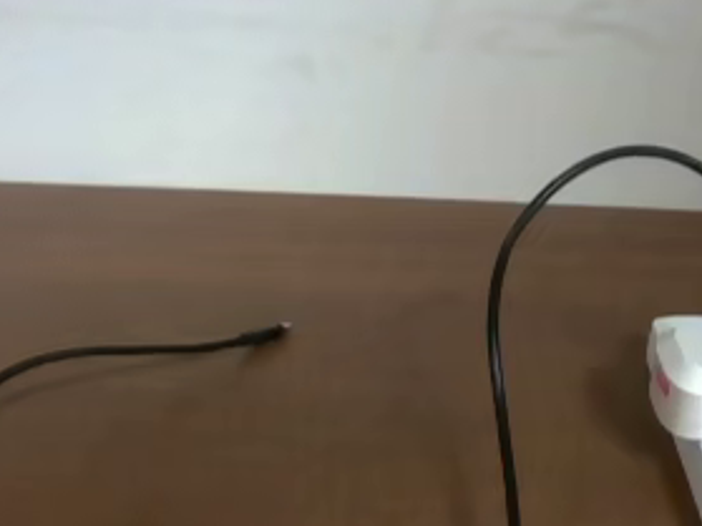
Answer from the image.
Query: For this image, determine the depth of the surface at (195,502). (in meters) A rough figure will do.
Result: 0.34 m
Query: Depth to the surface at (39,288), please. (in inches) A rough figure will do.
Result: 20 in
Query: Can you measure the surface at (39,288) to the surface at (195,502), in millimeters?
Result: 221 mm
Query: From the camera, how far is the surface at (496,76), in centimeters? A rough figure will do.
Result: 58 cm
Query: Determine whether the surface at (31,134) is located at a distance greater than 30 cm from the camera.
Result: yes
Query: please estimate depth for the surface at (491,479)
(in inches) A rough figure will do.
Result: 14 in
